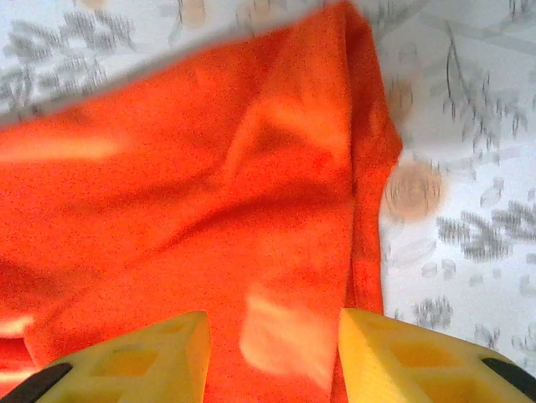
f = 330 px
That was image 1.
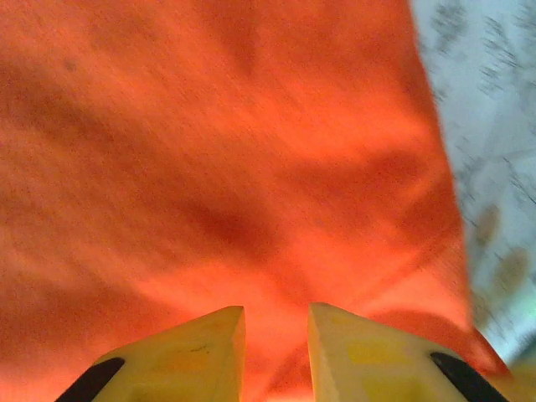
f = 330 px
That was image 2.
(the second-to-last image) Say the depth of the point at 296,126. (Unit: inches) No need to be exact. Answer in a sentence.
The camera is separated from the point at 296,126 by 5 inches.
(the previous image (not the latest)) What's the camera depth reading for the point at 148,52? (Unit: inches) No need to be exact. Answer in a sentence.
The distance from the camera to the point at 148,52 comes out to 6 inches.
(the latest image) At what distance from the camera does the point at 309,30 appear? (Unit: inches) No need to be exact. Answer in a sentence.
The estimated depth of the point at 309,30 from the camera is 4 inches.
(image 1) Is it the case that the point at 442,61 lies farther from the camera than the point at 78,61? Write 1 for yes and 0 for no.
0
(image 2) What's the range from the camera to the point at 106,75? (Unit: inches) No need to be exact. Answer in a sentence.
Along the camera's viewing axis, the point at 106,75 is 4 inches out.
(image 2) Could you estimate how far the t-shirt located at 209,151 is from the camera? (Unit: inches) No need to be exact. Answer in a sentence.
The camera depth at the t-shirt located at 209,151 is 4 inches.
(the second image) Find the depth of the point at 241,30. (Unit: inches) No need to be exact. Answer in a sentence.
The point at 241,30 has a depth from the camera of 4 inches.
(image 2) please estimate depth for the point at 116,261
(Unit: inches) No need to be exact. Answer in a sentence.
Looking through the camera, the point at 116,261 is about 4 inches away.
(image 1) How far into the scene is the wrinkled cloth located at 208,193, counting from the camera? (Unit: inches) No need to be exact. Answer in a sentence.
The wrinkled cloth located at 208,193 is at a depth of 6 inches.
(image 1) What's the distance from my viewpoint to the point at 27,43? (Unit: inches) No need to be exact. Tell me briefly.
The point at 27,43 is at a depth of 6 inches.
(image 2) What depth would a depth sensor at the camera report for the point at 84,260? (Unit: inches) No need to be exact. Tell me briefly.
The point at 84,260 is at a depth of 4 inches.
